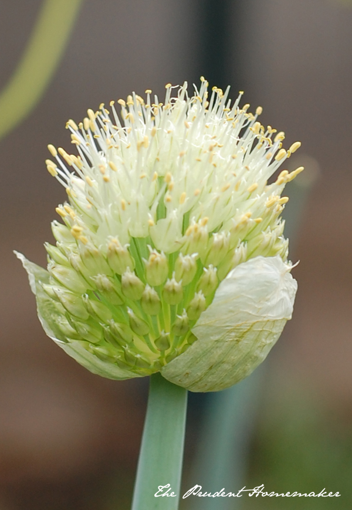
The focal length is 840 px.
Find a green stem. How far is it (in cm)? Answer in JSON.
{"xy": [161, 446], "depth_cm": 12.3}
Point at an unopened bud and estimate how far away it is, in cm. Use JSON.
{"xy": [156, 268], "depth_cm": 12.0}
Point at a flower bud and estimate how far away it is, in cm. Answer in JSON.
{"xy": [68, 278], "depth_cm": 13.0}
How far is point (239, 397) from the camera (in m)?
0.150
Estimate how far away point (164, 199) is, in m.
0.123
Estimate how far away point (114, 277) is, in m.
0.125
